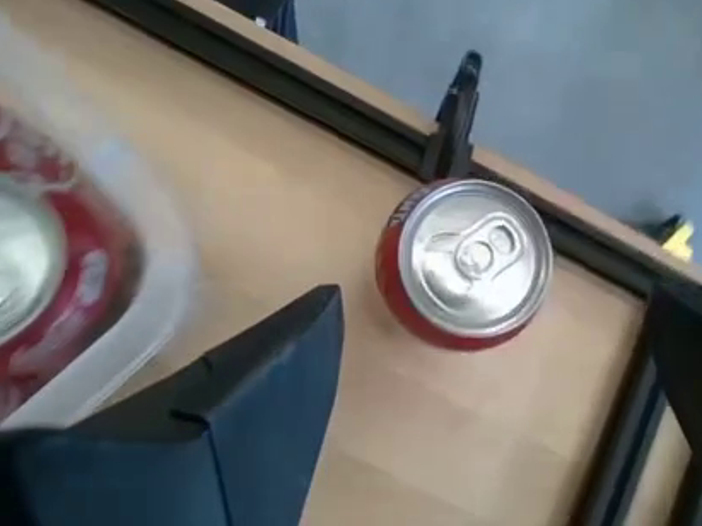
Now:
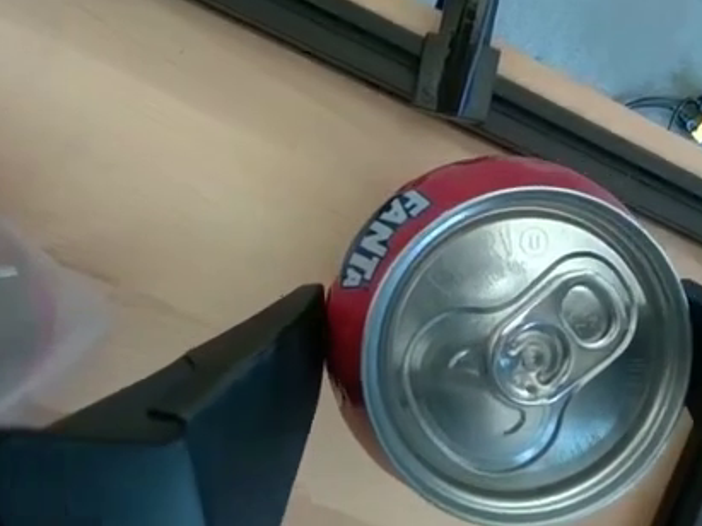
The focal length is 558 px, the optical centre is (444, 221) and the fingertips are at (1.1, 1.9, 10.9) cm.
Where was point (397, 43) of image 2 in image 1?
[410, 138]
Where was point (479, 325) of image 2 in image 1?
[453, 240]
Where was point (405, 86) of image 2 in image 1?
[415, 162]
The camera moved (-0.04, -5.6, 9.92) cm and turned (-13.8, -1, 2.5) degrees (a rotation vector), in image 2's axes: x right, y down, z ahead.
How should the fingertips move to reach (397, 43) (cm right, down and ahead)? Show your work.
Match in image 1: (410, 138)
Lens distortion: small
Without the rotation = (410, 138) rotated by (13.8, 1, -2.5) degrees = (411, -6)
Disparity in y = -6 - 43 = -49 px
Pixels from centre = -6 - 221 = -227 px
Depth = (focal length * move down - pixels from centre * move ahead) / disparity = (558 * (-5.6) - (-227) * 9.92) / (-49) = (-3124.8 - (-2251.84)) / (-49) = -872.96 / (-49) = 17.8 cm
Right of the camera = (x - centre x) * depth / focal length = (397 - 444) * 17.8 / 558 = -1.5 cm
Down from the camera = (y - centre y) * depth / focal length = (43 - 221) * 17.8 / 558 = -5.7 cm
From the fingertips = (right, down, depth) - fingertips = (-1.5, -5.7, 17.8) - (1.1, 1.9, 10.9) = (-2.6, -7.6, 6.9) cm
Between the fingers? no
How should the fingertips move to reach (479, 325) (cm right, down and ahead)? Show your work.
Match in image 1: (453, 240)
Lens distortion: small
Without the rotation = (453, 240) rotated by (13.8, 1, -2.5) degrees = (461, 103)
Disparity in y = 103 - 325 = -222 px
Pixels from centre = 103 - 221 = -118 px
Depth = (focal length * move down - pixels from centre * move ahead) / disparity = (558 * (-5.6) - (-118) * 9.92) / (-222) = (-3124.8 - (-1170.56)) / (-222) = -1954.24 / (-222) = 8.8 cm
Right of the camera = (x - centre x) * depth / focal length = (479 - 444) * 8.8 / 558 = 0.6 cm
Down from the camera = (y - centre y) * depth / focal length = (325 - 221) * 8.8 / 558 = 1.6 cm
From the fingertips = (right, down, depth) - fingertips = (0.6, 1.6, 8.8) - (1.1, 1.9, 10.9) = (-0.5, -0.3, -2.1) cm
Between the fingers? yes
